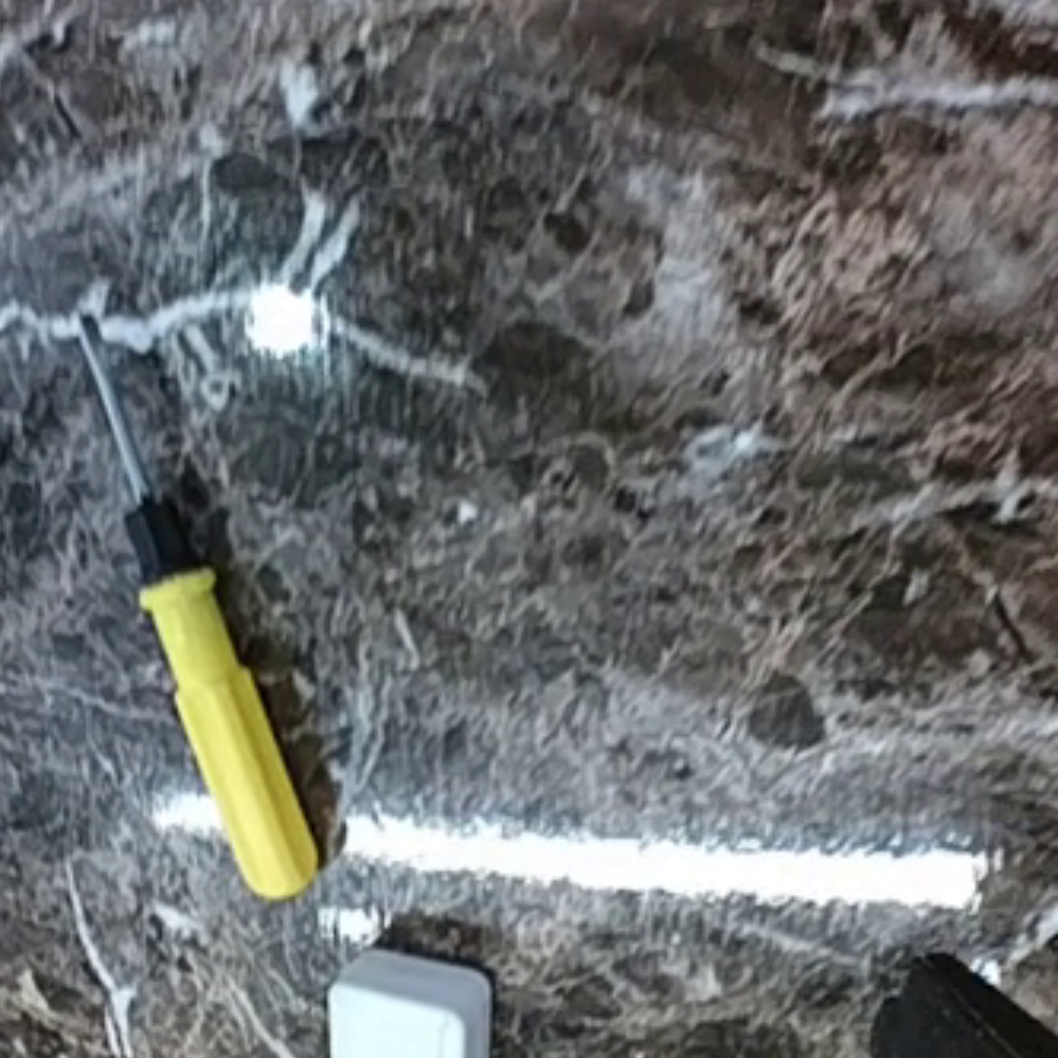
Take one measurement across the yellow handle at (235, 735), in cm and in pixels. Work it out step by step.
Physical span ≈ 1.8 cm
Edge pixels: (196, 750), (268, 723)
Apparent span = √((268 - 196)² + (750 - 723)²) = 77 px
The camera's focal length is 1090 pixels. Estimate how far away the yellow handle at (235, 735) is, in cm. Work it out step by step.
Distance from the camera = focal length · physical span / apparent span = 1090 · 1.8 / 77 = 25.5 cm
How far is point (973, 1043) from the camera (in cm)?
7.6
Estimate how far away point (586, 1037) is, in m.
0.236
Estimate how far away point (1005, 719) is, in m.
0.191
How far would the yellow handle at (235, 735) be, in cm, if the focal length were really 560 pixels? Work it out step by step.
Distance from the camera = focal length · physical span / apparent span = 560 · 1.8 / 77 = 13.1 cm
